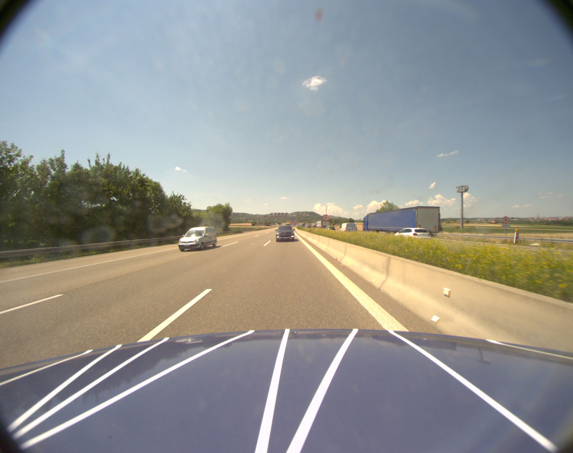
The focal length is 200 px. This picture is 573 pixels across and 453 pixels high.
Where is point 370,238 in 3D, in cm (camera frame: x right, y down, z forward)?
(370, 43, 901)

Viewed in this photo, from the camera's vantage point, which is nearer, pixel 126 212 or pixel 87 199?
pixel 87 199

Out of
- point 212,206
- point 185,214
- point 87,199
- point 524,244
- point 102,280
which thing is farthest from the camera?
point 212,206

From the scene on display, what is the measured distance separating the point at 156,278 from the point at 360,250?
735cm

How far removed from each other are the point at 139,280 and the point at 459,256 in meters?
9.11

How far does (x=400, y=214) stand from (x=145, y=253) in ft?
90.7

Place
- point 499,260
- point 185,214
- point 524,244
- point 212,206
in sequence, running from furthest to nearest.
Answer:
point 212,206, point 185,214, point 524,244, point 499,260

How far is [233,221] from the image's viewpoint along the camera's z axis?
6200 cm

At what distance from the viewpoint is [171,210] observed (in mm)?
29896

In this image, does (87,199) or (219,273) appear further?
(87,199)

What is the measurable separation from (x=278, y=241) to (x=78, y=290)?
15.9m

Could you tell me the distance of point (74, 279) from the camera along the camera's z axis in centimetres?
726

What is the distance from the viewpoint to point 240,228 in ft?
206

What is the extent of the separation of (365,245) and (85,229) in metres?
21.5

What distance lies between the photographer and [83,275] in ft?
25.8

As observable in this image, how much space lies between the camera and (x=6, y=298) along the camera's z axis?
2370mm

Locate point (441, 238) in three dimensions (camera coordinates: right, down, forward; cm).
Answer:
(1246, 81, 1629)

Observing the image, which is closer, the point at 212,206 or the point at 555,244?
the point at 555,244

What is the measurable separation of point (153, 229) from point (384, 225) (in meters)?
31.7

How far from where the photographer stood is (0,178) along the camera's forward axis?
2.32 m

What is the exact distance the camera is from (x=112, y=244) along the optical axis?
15885 millimetres

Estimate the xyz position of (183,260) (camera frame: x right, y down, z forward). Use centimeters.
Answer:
(-569, 171, 1101)

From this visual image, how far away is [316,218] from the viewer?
22.2 metres
